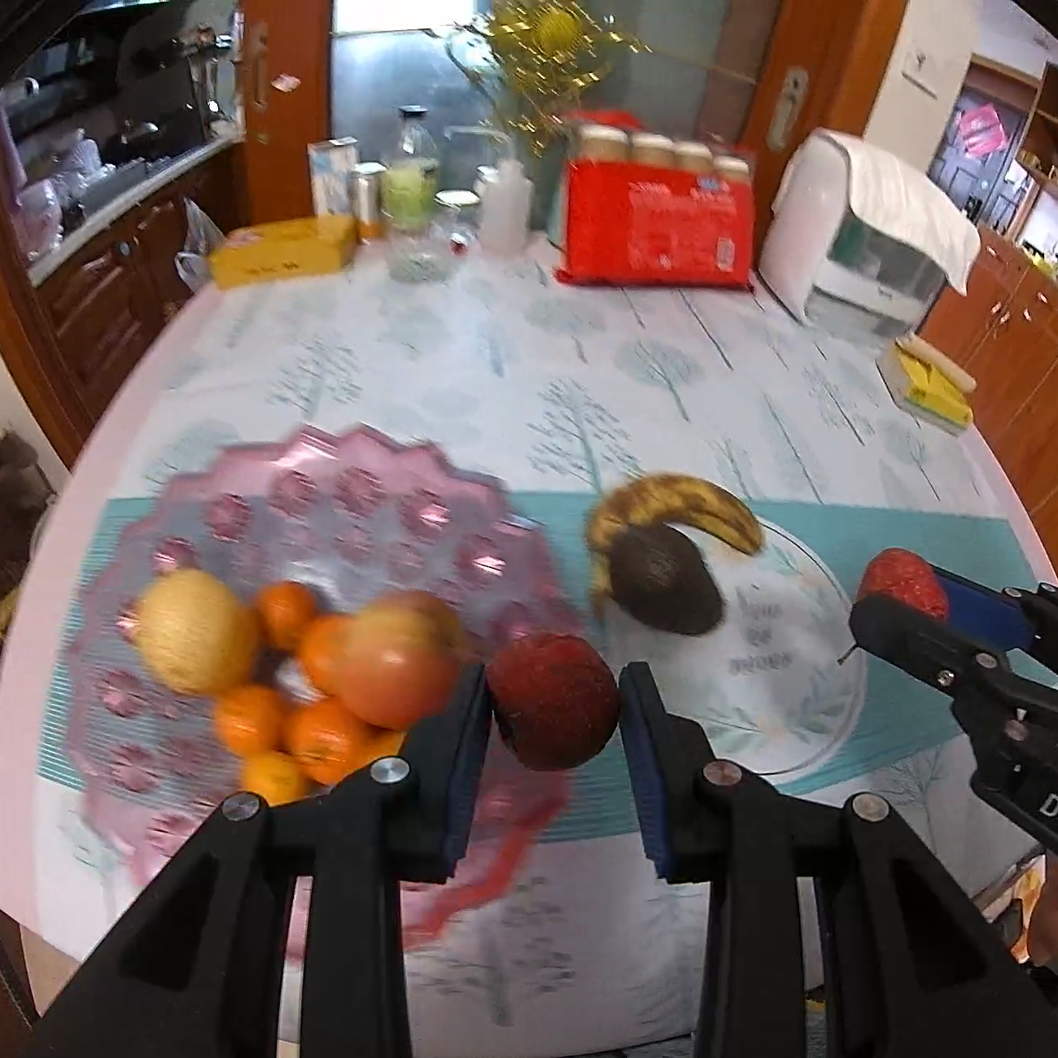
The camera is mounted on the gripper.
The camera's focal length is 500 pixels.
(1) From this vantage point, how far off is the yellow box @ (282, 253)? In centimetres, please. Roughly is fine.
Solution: That's 47 cm.
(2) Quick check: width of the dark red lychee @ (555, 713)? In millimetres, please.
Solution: Maybe 28 mm.
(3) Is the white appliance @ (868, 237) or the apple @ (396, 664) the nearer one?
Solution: Going with the apple.
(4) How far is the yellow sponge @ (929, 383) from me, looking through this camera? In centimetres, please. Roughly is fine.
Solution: 50 cm or so.
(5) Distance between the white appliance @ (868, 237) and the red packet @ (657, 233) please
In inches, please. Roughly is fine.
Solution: I get 12 in.
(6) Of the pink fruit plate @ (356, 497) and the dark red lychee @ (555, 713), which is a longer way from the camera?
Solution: The pink fruit plate, by depth.
